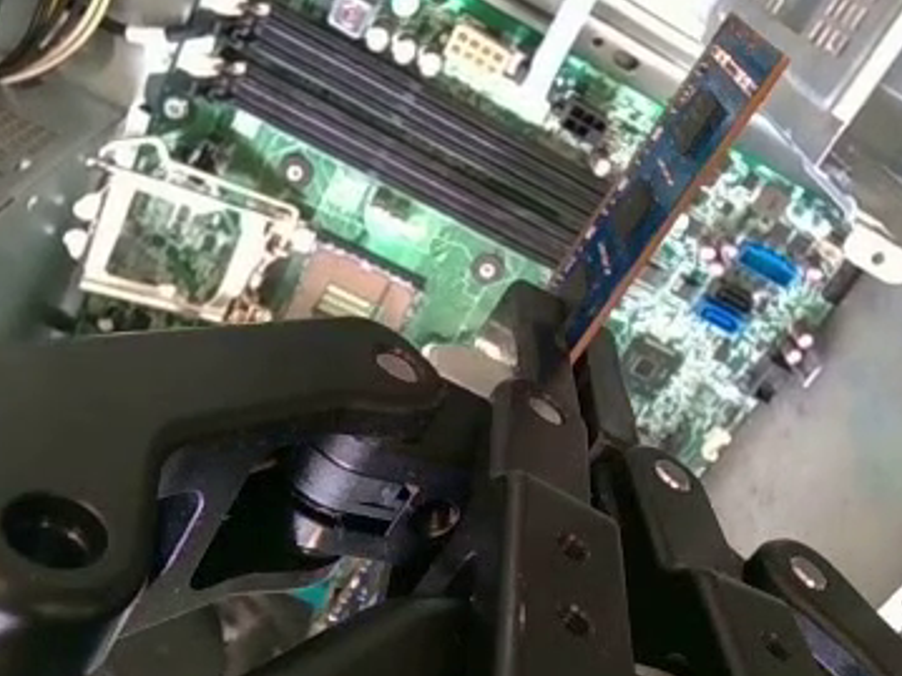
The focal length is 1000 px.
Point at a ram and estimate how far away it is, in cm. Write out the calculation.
Location: (674, 164)
Edge pixels: (566, 330), (759, 36)
Span in the image = √((759 − 566)² + (330 − 36)²) = 352 px
True span ≈ 4.9 cm
Depth = focal length × true span ÷ span in the image = 1000 × 4.9 ÷ 352 = 13.9 cm
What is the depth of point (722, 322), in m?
0.365
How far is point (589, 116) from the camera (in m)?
0.323
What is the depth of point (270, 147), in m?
0.339
